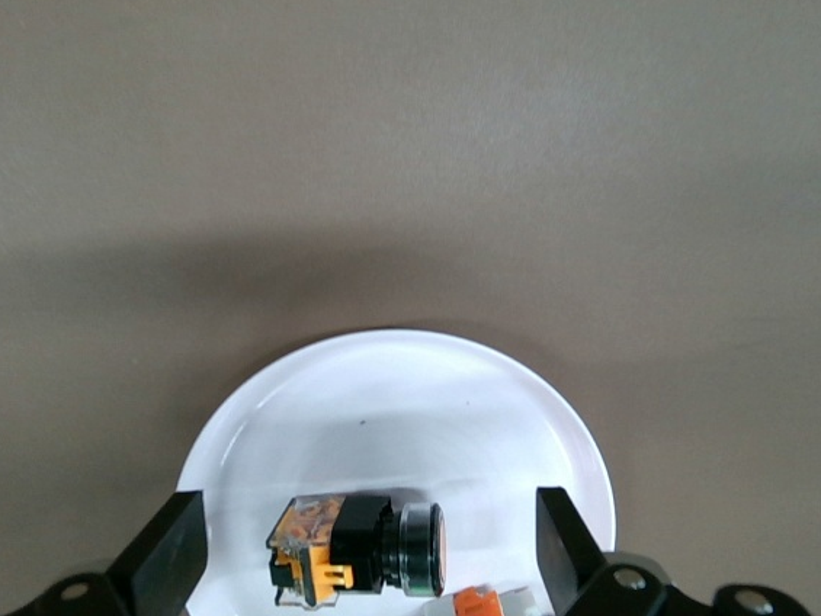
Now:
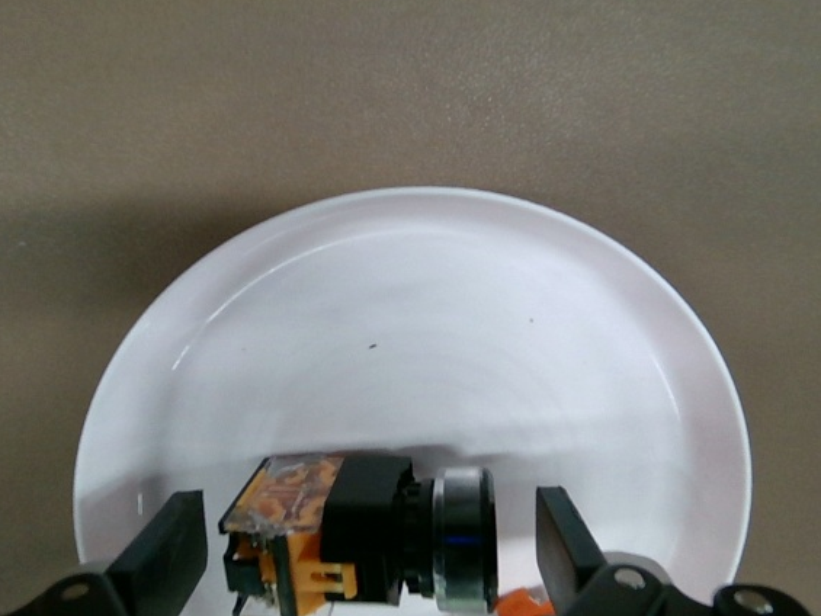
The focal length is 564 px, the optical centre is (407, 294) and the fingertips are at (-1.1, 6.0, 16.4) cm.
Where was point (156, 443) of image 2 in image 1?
[221, 489]
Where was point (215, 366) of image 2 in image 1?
[261, 437]
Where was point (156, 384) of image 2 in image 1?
[222, 450]
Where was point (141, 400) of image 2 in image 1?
[213, 461]
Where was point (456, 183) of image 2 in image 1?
[418, 325]
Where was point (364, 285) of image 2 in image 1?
[358, 383]
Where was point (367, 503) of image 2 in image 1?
[359, 527]
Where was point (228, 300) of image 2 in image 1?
[270, 394]
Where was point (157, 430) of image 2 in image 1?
[222, 480]
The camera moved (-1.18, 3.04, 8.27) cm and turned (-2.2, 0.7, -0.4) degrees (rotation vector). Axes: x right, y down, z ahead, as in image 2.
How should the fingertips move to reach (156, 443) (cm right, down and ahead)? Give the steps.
In image 1: (221, 489)
Lens distortion: small
Corrected for the turn = (221, 489) rotated by (2.2, -0.7, 0.4) degrees = (214, 464)
Parallax in x = 214 - 156 = 58 px
Pixels from centre = 214 - 407 = -193 px
Depth = (focal length * move right - pixels from centre * move ahead) / parallax = (564 * (-1.18) - (-193) * 8.27) / 58 = (-665.52 - (-1596.11)) / 58 = 930.59 / 58 = 16.0 cm
Right of the camera = (x - centre x) * depth / focal length = (156 - 407) * 16.0 / 564 = -7.1 cm
Down from the camera = (y - centre y) * depth / focal length = (443 - 294) * 16.0 / 564 = 4.2 cm
Offset = (right, down, depth) - fingertips = (-7.1, 4.2, 16.0) - (-1.1, 6.0, 16.4) = (-6.0, -1.8, -0.4) cm
If I closed now, would that point be between the fingertips? no
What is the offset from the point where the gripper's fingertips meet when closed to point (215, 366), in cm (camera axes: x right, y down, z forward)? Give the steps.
In image 1: (261, 437)
Lens distortion: small
Corrected for the turn = (261, 437) rotated by (2.2, -0.7, 0.4) degrees = (254, 414)
Parallax in y = 414 - 366 = 48 px
Pixels from centre = 414 - 294 = 120 px
Depth = (focal length * move down - pixels from centre * move ahead) / parallax = (564 * 3.04 - 120 * 8.27) / 48 = (1714.56 - 992.4) / 48 = 722.16 / 48 = 15.0 cm
Right of the camera = (x - centre x) * depth / focal length = (215 - 407) * 15.0 / 564 = -5.1 cm
Down from the camera = (y - centre y) * depth / focal length = (366 - 294) * 15.0 / 564 = 1.9 cm
Offset = (right, down, depth) - fingertips = (-5.1, 1.9, 15.0) - (-1.1, 6.0, 16.4) = (-4.0, -4.1, -1.4) cm
If I closed now, would that point be between the fingertips? no
